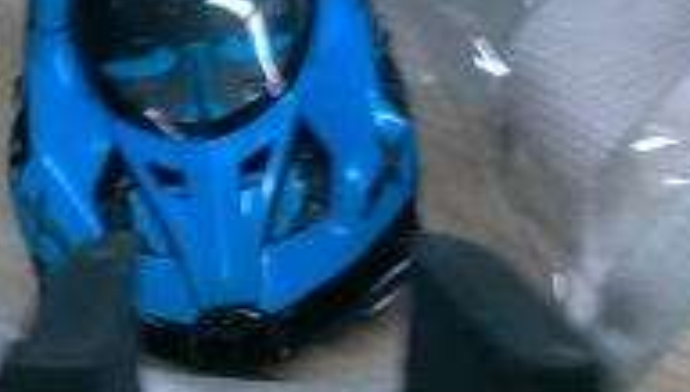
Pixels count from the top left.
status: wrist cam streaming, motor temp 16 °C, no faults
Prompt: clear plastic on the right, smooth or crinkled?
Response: crinkled and shiny

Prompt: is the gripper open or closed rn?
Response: The gripper is open, with its two dark fingers spread apart.

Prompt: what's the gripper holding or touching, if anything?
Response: The fingers are on either side of the front of a blue toy car, but it isn't clear whether they're touching it.

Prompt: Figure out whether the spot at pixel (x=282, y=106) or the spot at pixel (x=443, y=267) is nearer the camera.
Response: spot at pixel (x=443, y=267)

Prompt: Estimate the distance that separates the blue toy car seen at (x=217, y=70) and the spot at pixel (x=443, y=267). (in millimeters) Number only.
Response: 46

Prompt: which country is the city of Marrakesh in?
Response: Marrakesh is in Morocco.

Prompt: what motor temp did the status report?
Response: The status reported a motor temp of 16 °C.

